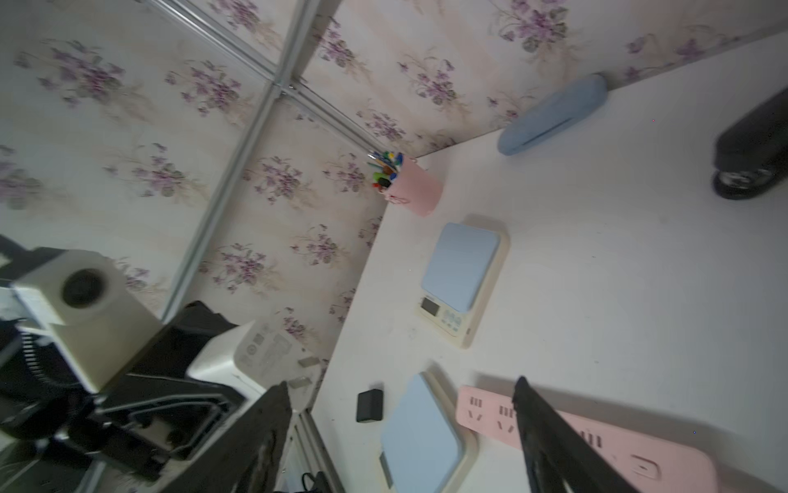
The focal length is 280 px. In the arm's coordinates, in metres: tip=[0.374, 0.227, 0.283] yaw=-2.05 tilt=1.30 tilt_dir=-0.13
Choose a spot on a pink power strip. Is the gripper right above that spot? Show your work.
Pink power strip: pixel (660, 466)
Where the gripper would land: (640, 448)
Gap right in the picture ≈ 0.008 m
Gap up in the picture ≈ -0.011 m
Picture right, in the arm's axes = (cos(yaw), sin(yaw)) = (cos(-2.05), sin(-2.05)) = (-0.461, -0.887)
Picture up, in the arm's axes = (-sin(yaw), cos(yaw)) = (0.887, -0.461)
Move = gap right × picture right + gap up × picture up = 0.008 × (-0.461, -0.887) + (-0.011) × (0.887, -0.461) = (-0.013, -0.002) m
New position = tip + move = (0.374, 0.227) + (-0.013, -0.002) = (0.361, 0.225) m
Length of the move = √((-0.013)² + (-0.002)²) = 0.013 m
Lined up (within 0.02 m)? 0.013 < 0.02, so yes
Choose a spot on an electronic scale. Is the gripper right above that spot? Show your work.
Electronic scale: pixel (469, 255)
Where the gripper would land: (640, 448)
Gap right in the picture ≈ -0.120 m
Gap up in the picture ≈ 0.239 m
Picture right, in the arm's axes = (cos(yaw), sin(yaw)) = (cos(-2.05), sin(-2.05)) = (-0.461, -0.887)
Picture up, in the arm's axes = (-sin(yaw), cos(yaw)) = (0.887, -0.461)
Move = gap right × picture right + gap up × picture up = -0.120 × (-0.461, -0.887) + 0.239 × (0.887, -0.461) = (0.267, -0.004) m
New position = tip + move = (0.374, 0.227) + (0.267, -0.004) = (0.641, 0.223) m
Length of the move = √(0.267² + (-0.004)²) = 0.267 m
Lined up (within 0.02 m)? 0.267 ≥ 0.02, so no
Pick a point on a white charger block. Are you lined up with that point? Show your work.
White charger block: pixel (253, 358)
Where the gripper would land: (640, 448)
Gap right in the picture ≈ -0.090 m
Gap up in the picture ≈ 0.028 m
Picture right, in the arm's axes = (cos(yaw), sin(yaw)) = (cos(-2.05), sin(-2.05)) = (-0.461, -0.887)
Picture up, in the arm's axes = (-sin(yaw), cos(yaw)) = (0.887, -0.461)
Move = gap right × picture right + gap up × picture up = -0.090 × (-0.461, -0.887) + 0.028 × (0.887, -0.461) = (0.066, 0.067) m
New position = tip + move = (0.374, 0.227) + (0.066, 0.067) = (0.440, 0.294) m
Length of the move = √(0.066² + 0.067²) = 0.094 m
Lined up (within 0.02 m)? 0.094 ≥ 0.02, so no
